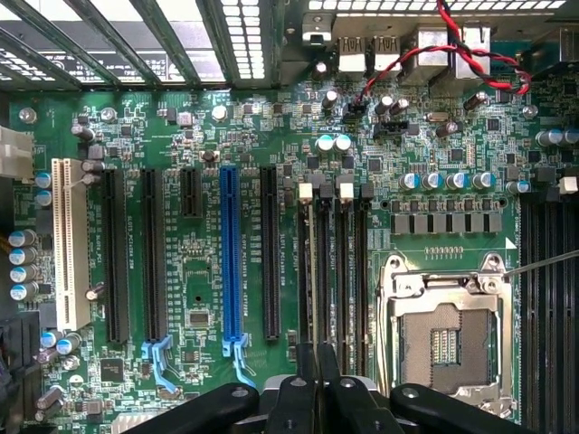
<question>Identify the one closer to the camera: the surface at [323, 23] or the ram located at [312, 272].</question>
<answer>the surface at [323, 23]</answer>
